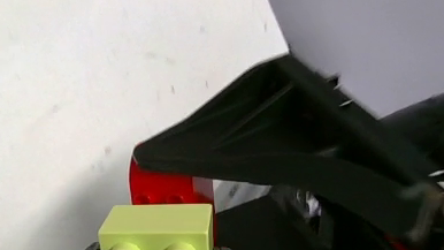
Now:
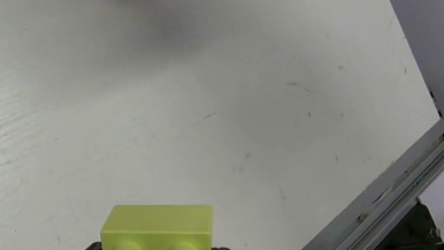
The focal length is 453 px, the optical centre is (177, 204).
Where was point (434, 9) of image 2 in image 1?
out of view
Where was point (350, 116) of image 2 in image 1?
[215, 86]
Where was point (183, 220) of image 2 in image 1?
moved
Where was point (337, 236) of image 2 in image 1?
hidden
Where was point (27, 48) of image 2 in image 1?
out of view
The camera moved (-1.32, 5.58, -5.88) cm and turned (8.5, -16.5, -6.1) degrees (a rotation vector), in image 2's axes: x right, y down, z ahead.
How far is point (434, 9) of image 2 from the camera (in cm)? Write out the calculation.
Same point in image 1: out of view, so can't triangulate
Estimated depth ≈ 59.5 cm
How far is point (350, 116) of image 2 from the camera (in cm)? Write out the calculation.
Same point in image 1: (215, 86)
Lens distortion: small
Corrected for the turn = (215, 86) rotated by (-8.5, 16.5, 6.1) degrees = (360, 162)
Disparity in y = 162 - 116 = 46 px
Pixels from centre = 162 - 204 = -42 px
Depth = (focal length · move down - pixels from centre · move ahead) / disparity = (453 · 5.58 - (-42) · (-5.88)) / 46 = (2527.74 - 246.96) / 46 = 2280.78 / 46 = 49.6 cm
